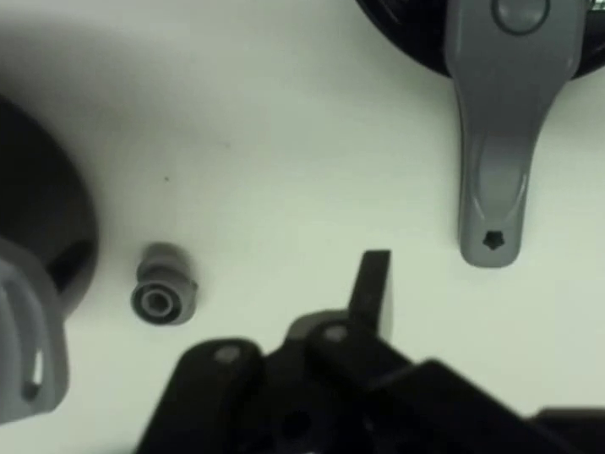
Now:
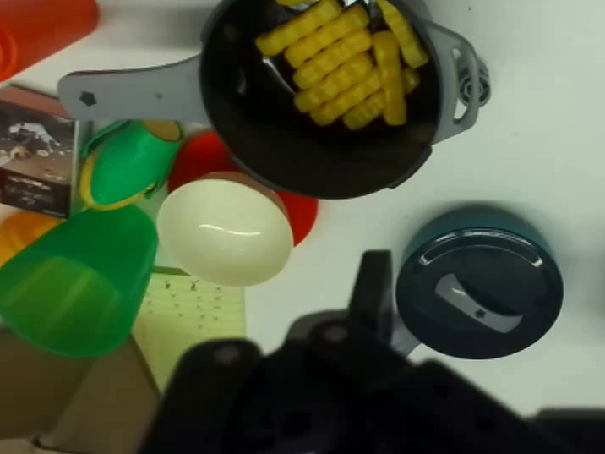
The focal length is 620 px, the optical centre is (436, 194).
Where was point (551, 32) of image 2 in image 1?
[294, 228]
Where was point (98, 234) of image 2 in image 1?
out of view
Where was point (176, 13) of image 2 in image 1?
out of view
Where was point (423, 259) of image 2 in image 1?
out of view
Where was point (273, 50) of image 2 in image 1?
out of view
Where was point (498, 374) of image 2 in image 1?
out of view
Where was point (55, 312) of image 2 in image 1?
out of view
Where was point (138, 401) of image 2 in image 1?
out of view
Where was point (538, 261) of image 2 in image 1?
out of view
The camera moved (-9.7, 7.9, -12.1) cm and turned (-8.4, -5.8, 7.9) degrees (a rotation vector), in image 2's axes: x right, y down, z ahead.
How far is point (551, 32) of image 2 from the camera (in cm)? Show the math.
Same point in image 1: (294, 228)
Lens distortion: small
Corrected for the turn = (294, 228) rotated by (8.4, 5.8, -7.9) degrees = (358, 152)
Shift in x = 358 - 551 = -193 px
Pixels from centre = 358 - 436 = -78 px
Depth = (focal length * move right - pixels from centre * move ahead) / shift = (620 * (-9.7) - (-78) * (-12.1)) / (-193) = (-6014 - 943.8) / (-193) = -6957.8 / (-193) = 36.1 cm
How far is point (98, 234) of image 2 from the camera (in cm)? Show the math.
Same point in image 1: out of view, so can't triangulate
Depth: about 36.6 cm
